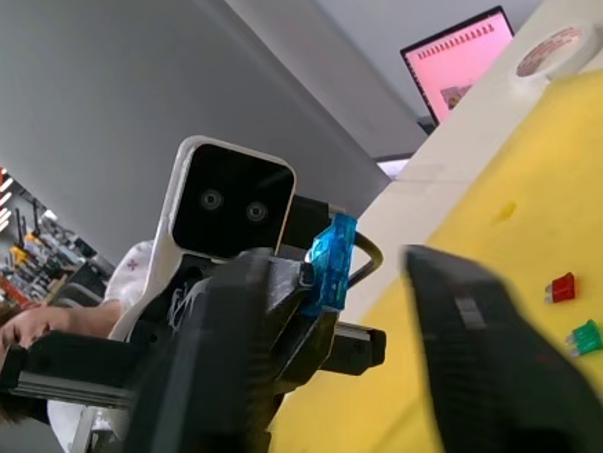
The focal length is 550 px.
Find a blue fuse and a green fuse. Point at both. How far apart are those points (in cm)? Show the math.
Blue fuse: pixel (331, 252), depth ≈ 10.6 cm
Green fuse: pixel (585, 339), depth ≈ 29.3 cm
Gap across the image ≈ 16.3 cm
Depth gap = 29.3 − 10.6 = 18.7 cm
Straight-line distance = √(gap across the image² + depth gap²) = √(16.3² + 18.7²) = 24.8 cm
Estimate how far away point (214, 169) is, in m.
0.22
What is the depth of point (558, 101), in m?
0.53
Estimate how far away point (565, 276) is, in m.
0.34
